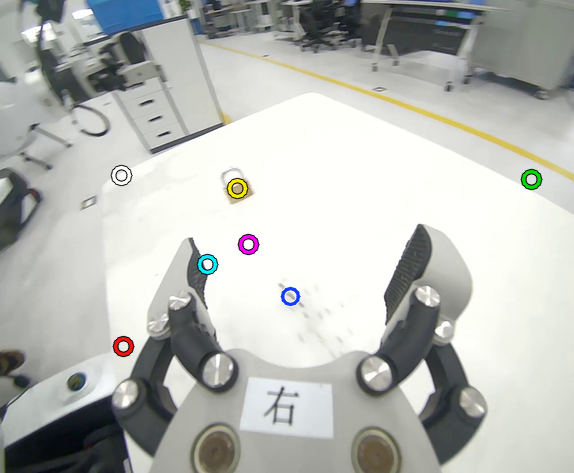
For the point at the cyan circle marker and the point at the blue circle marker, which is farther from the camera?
The point at the cyan circle marker, it's more distant.
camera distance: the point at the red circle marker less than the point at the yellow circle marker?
yes
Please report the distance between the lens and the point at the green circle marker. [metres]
Close to 1.255 metres.
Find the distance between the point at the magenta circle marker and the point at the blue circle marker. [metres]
About 0.102 metres apart.
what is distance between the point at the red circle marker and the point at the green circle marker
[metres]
approx 1.994 metres
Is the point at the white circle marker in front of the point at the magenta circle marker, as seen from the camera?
no
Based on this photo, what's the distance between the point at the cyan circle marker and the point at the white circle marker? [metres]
I'd say 0.414 metres.
